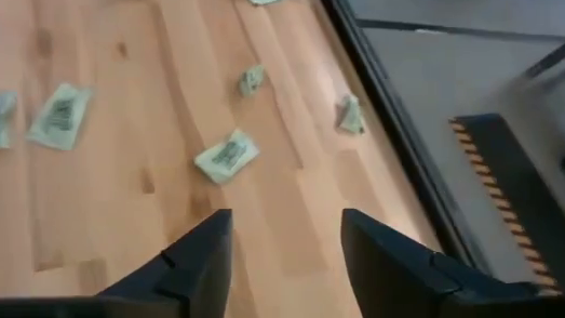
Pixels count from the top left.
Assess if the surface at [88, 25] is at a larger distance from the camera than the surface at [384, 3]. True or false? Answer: false
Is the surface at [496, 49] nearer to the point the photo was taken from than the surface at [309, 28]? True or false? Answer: false
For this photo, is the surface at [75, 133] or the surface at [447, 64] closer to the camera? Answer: The surface at [75, 133] is closer.
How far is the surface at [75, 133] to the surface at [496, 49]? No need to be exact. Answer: Somewhere around 303 cm.
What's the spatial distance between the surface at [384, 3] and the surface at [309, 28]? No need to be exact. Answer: The distance is about 222 cm.
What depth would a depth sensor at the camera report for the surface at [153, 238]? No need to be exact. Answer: I'd say 26 cm.
